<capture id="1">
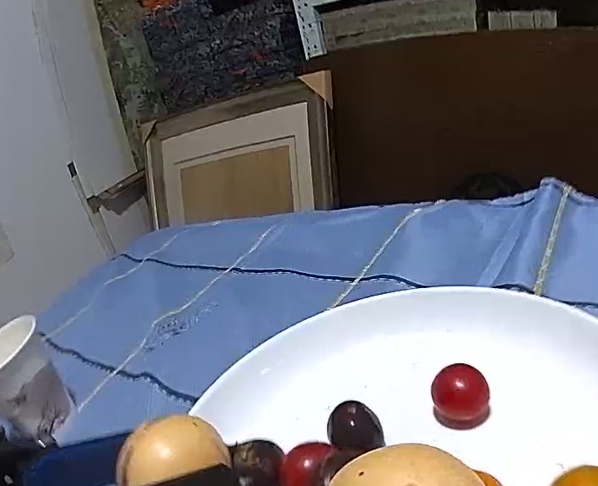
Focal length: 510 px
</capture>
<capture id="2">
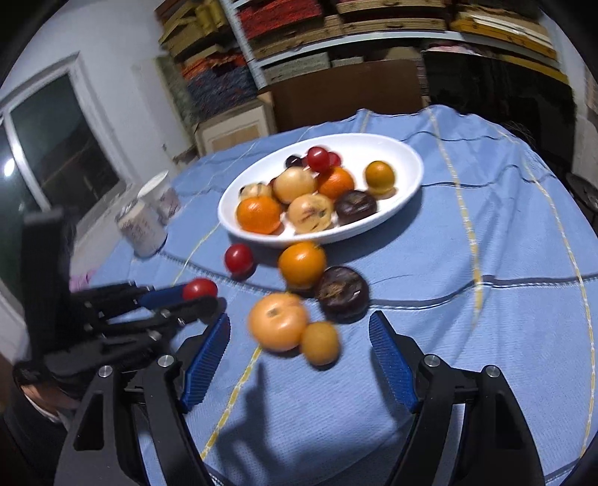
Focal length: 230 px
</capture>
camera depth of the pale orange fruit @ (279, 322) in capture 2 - 147 millimeters.
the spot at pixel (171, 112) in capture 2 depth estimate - 1201 millimeters.
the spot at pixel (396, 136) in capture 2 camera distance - 362 millimeters.
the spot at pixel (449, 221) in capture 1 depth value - 474 millimeters.
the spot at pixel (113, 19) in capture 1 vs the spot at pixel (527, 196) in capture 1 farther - The spot at pixel (113, 19) in capture 1.
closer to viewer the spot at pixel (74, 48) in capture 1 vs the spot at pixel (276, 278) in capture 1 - The spot at pixel (276, 278) in capture 1.
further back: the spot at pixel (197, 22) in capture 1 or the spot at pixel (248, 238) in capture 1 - The spot at pixel (197, 22) in capture 1.
